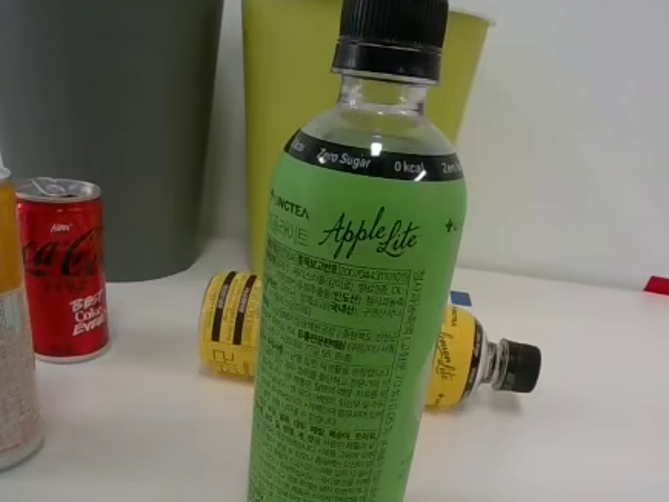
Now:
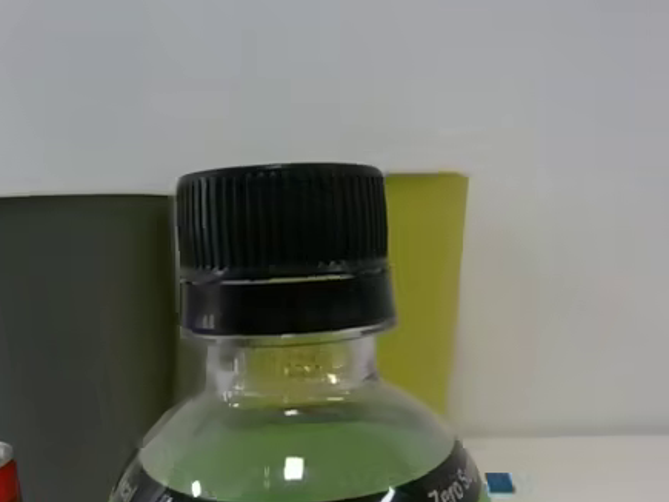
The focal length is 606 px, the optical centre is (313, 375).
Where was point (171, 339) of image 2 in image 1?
[206, 131]
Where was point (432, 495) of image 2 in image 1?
[443, 164]
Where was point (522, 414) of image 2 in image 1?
[489, 252]
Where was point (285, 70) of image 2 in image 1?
out of view
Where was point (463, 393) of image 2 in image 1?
hidden
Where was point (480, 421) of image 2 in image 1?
hidden
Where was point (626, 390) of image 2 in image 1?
[580, 245]
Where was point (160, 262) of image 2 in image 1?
[207, 56]
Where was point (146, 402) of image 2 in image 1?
[182, 183]
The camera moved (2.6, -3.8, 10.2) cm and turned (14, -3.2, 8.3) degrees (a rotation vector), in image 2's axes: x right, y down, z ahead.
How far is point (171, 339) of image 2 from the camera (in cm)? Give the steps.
Same point in image 1: (206, 131)
Lens distortion: small
Corrected for the turn = (206, 131) rotated by (-14, 3.2, -8.3) degrees = (225, 306)
Shift in x = 225 - 171 = 54 px
Pixels from centre = 225 - 313 = -88 px
Depth = (focal length * move right - pixels from centre * move ahead) / shift = (606 * 2.6 - (-88) * 10.2) / 54 = (1575.6 - (-897.6)) / 54 = 2473.2 / 54 = 45.8 cm
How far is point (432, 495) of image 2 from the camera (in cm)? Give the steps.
Same point in image 1: (443, 164)
Lens distortion: small
Corrected for the turn = (443, 164) rotated by (-14, 3.2, -8.3) degrees = (450, 300)
Shift in y = 300 - 495 = -195 px
Pixels from centre = 300 - 375 = -75 px
Depth = (focal length * move down - pixels from centre * move ahead) / shift = (606 * (-3.8) - (-75) * 10.2) / (-195) = (-2302.8 - (-765)) / (-195) = -1537.8 / (-195) = 7.9 cm
